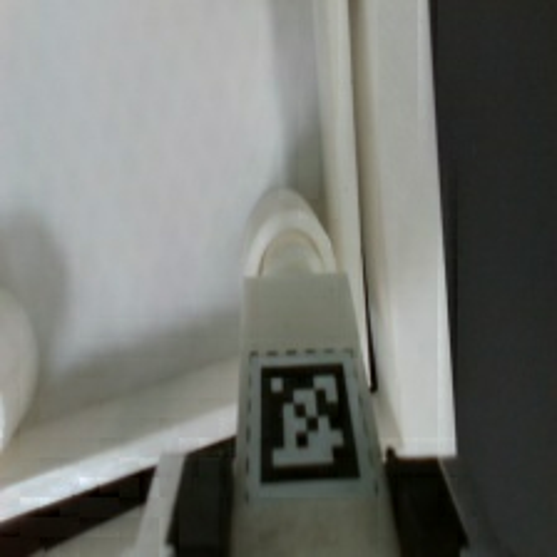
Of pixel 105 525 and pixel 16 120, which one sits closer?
pixel 16 120

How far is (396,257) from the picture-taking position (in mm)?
136

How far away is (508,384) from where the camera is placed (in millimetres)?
182

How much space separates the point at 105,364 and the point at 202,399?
0.04m

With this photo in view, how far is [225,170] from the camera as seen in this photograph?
15.2cm

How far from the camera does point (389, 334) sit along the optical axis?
0.460 feet

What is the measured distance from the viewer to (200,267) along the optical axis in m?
0.16

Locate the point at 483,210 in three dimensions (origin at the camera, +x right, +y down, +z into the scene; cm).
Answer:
(8.6, -1.5, 16.8)

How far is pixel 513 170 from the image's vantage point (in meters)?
0.17

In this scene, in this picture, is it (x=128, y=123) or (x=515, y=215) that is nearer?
(x=128, y=123)

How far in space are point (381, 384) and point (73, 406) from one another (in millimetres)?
124

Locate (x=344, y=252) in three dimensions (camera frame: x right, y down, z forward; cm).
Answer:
(2.4, -0.5, 15.2)

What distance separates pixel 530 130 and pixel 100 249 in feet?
0.58

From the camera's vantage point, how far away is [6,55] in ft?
0.46

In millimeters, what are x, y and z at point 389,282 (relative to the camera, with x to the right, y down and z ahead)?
(37, 2, 137)

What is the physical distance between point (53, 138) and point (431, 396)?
149mm

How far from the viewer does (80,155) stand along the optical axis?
146 mm

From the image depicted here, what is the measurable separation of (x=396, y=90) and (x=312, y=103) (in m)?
0.04

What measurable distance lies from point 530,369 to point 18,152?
22.0 centimetres

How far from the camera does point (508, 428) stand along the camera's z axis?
0.18 metres
